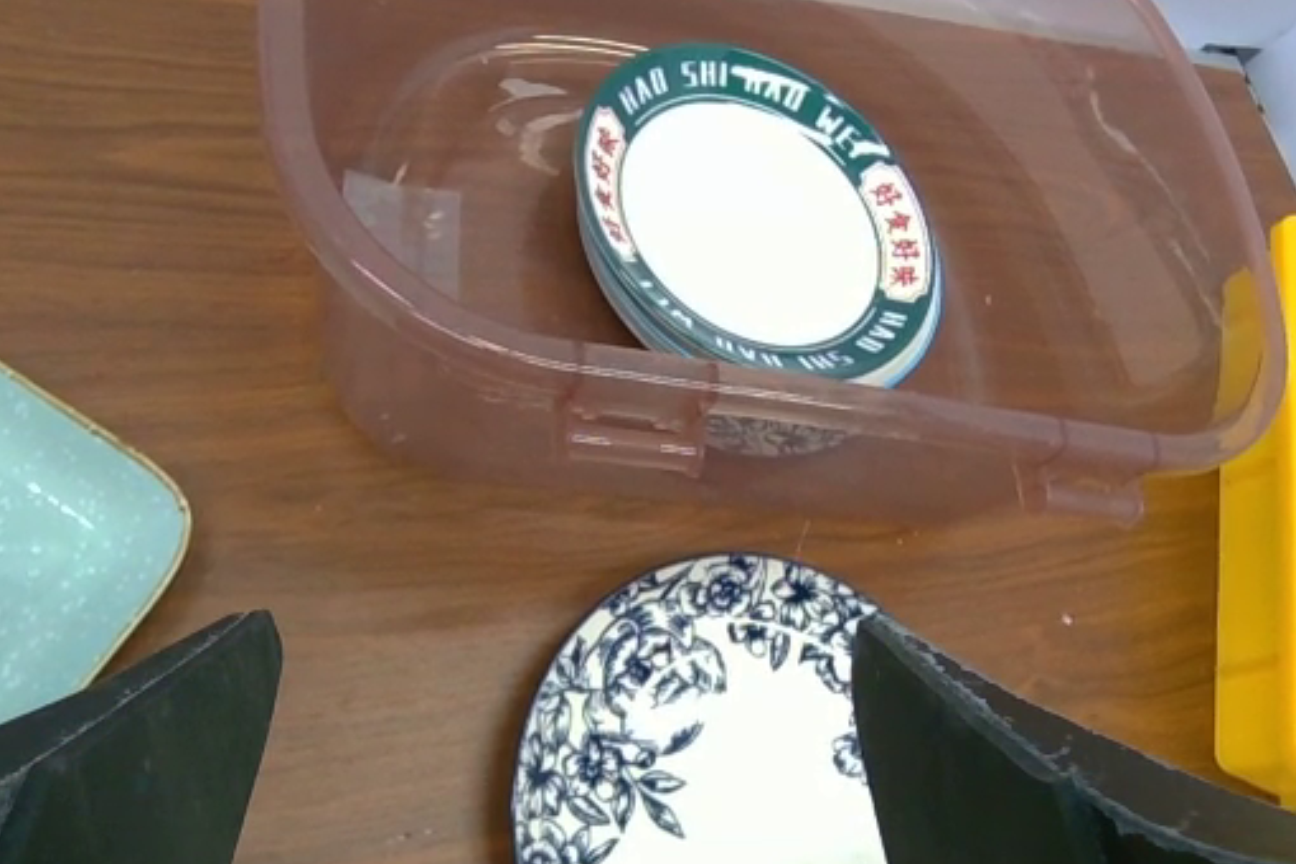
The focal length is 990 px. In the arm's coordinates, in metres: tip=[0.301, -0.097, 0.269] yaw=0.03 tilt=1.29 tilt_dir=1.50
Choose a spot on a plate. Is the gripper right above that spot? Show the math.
Plate: at (697, 844)
Going straight down, the gripper lands at: (372, 815)
Error right in the picture ≈ 0.129 m
Error up in the picture ≈ -0.008 m
Picture right, in the arm's axes = (cos(yaw), sin(yaw)) = (cos(0.03), sin(0.03)) = (1.000, 0.030)
Picture up, in the arm's axes = (-sin(yaw), cos(yaw)) = (-0.030, 1.000)
Move = error right * picture right + error up * picture up = 0.129 * (1.000, 0.030) + (-0.008) * (-0.030, 1.000) = (0.129, -0.004) m
Goal = tip + move = (0.301, -0.097) + (0.129, -0.004) = (0.430, -0.101) m
Length of the move = sqrt(0.129^2 + (-0.004)^2) = 0.129 m
Lined up (within 0.02 m)? 0.129 >= 0.02, so no
